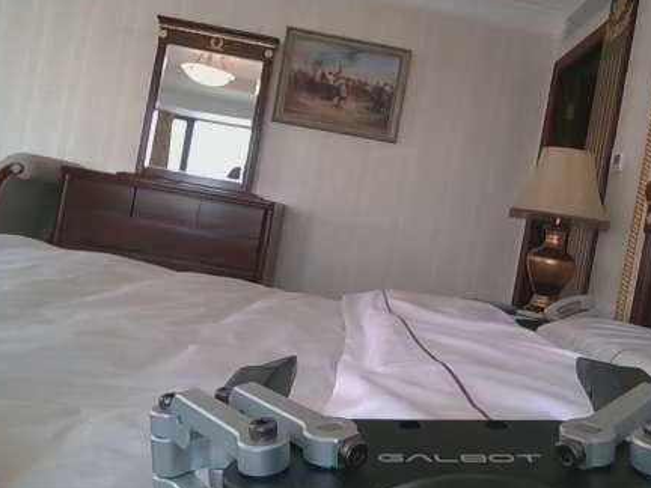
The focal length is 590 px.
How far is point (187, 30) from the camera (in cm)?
354.5
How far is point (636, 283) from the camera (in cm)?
207.6
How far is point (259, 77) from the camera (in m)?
3.638
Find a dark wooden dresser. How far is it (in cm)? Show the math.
Pixel: (184, 228)
Edges: (59, 206), (275, 241)
Span in the image = √((275 - 59)² + (241 - 206)²) = 219 px
Real span ≈ 115.8 cm
Distance = focal length · real span / span in the image = 590 · 115.8 / 219 = 312.0 cm
